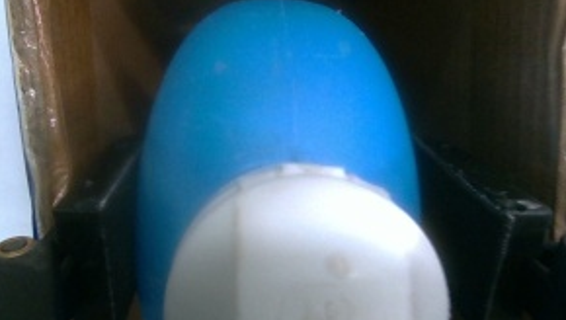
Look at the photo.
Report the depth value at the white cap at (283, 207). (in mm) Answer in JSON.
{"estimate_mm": 60}
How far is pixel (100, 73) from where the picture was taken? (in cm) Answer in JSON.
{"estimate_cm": 9.9}
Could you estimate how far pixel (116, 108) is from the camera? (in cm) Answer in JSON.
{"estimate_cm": 10.4}
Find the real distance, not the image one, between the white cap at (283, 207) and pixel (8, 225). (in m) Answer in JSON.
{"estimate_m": 0.241}
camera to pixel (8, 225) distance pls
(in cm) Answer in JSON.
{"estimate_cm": 23.5}
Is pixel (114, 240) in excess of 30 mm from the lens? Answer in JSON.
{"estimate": true}
